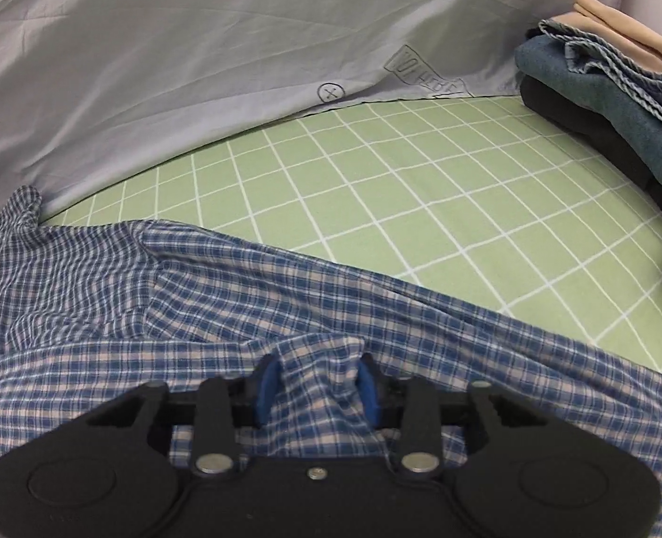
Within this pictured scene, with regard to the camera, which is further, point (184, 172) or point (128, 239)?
point (184, 172)

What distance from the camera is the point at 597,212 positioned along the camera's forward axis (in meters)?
0.22

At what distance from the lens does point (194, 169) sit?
0.30 meters

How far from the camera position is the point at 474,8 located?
0.939 feet

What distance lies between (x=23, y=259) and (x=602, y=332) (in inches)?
17.54

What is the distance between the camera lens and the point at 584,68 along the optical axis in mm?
207

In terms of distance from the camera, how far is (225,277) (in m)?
0.20

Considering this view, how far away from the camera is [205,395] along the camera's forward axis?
0.08m

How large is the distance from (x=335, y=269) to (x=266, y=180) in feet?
0.44

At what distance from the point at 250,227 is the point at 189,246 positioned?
52 mm

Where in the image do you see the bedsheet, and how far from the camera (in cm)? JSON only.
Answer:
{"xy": [407, 193], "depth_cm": 25.0}

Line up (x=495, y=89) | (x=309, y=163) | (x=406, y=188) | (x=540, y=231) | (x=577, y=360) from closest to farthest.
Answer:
1. (x=577, y=360)
2. (x=540, y=231)
3. (x=406, y=188)
4. (x=309, y=163)
5. (x=495, y=89)

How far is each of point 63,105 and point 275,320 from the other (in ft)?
1.06

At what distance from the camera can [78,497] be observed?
0.04 meters

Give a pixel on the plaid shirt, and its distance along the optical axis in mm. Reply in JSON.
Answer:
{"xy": [171, 306], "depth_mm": 188}

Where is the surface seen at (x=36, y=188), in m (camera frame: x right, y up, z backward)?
(-0.333, 0.094, -0.288)

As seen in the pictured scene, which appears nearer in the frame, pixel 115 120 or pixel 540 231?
pixel 540 231

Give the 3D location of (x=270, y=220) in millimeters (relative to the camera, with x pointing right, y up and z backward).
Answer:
(-43, 34, -244)

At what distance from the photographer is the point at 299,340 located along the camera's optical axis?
15.1cm
